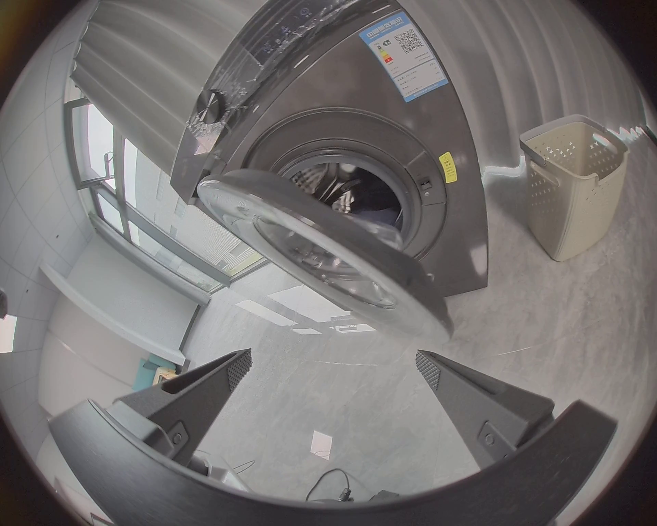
What's the depth to the spot at pixel [292, 111]? Answer in a sentence.

It's 20.7 centimeters away.

How far does the camera sit from the spot at pixel [190, 322]? Answer in a sentence.

That's 266.5 centimeters.

what is distance of the spot at pixel [482, 268] to the camera
Answer in a sentence.

I'd estimate 39.2 centimeters.

How far back from the lens is the spot at pixel [230, 261]? Answer in a sentence.

That's 212.3 centimeters.

Estimate depth: the spot at pixel [241, 153]. Answer in a sentence.

The depth is 27.0 centimeters.

Estimate the true distance between the spot at pixel [241, 153] and the spot at pixel [282, 161]. Tell me briefly.

roughly 8.0 centimeters

What's the camera depth reading for the spot at pixel [282, 161]? Tell me briefly.

28.7 centimeters.

